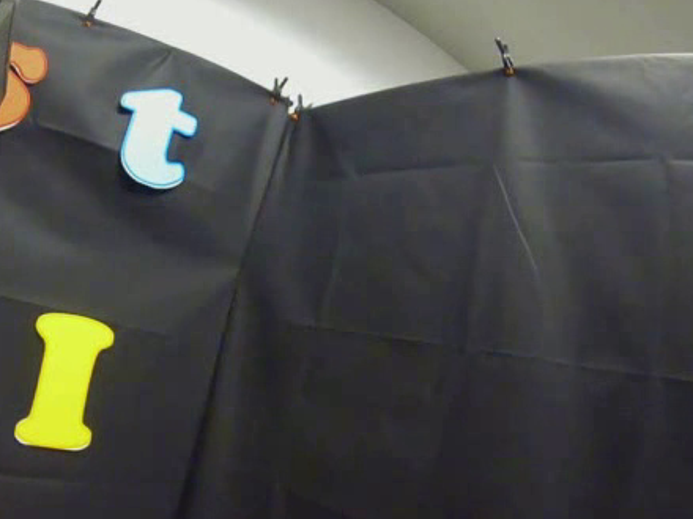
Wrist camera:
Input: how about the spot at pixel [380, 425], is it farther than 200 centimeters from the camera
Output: No.
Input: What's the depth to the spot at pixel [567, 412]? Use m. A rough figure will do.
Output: Estimated at 0.68 meters.
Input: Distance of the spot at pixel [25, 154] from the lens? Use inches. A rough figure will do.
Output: 33 inches, roughly.
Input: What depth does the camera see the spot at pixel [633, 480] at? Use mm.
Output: Around 579 millimeters.
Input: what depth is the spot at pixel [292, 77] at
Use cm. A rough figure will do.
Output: 139 centimeters.
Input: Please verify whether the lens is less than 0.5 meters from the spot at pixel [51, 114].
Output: No.
